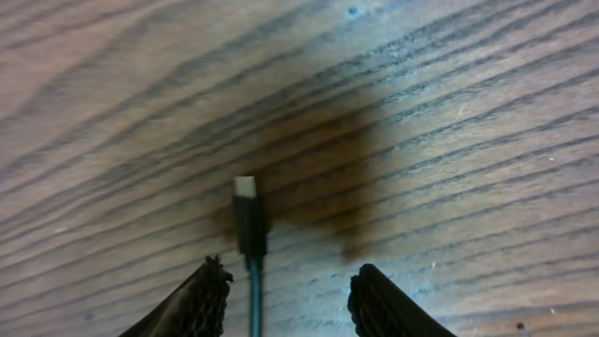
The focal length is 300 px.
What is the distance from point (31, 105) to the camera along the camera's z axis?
11.0 cm

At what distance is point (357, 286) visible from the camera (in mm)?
99

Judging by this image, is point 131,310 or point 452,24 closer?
point 452,24

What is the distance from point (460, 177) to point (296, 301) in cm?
7.3

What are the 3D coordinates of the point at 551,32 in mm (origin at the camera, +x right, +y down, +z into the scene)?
(75, -40, 89)

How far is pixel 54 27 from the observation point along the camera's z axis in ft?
0.341

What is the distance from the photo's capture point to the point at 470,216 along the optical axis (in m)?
0.101

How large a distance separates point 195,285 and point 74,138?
78 millimetres

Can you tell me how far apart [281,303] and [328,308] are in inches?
0.69

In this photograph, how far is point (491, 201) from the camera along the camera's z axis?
0.099 metres

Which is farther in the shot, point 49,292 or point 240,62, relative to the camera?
point 49,292

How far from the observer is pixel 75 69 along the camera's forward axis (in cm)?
10.6

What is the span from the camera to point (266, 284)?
0.371ft

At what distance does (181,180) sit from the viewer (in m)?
0.109

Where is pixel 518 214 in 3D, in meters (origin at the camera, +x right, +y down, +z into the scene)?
(0.073, 0.016, 0.099)

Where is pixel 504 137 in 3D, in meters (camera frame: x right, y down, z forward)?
(0.066, -0.010, 0.095)

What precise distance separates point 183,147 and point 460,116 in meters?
0.093

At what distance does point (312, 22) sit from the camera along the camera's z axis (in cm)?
9.5

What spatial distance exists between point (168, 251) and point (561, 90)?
0.143 m

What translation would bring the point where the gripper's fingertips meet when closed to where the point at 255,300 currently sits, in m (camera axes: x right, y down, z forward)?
(-0.016, 0.016, 0.020)

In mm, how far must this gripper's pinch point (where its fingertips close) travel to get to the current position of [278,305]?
27

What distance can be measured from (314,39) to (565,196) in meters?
0.095

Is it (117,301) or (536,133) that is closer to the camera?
(536,133)

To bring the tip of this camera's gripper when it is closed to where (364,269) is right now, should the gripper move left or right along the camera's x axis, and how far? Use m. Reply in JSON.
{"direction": "right", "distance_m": 0.021}

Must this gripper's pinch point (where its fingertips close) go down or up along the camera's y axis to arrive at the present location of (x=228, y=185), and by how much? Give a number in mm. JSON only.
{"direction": "up", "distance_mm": 28}
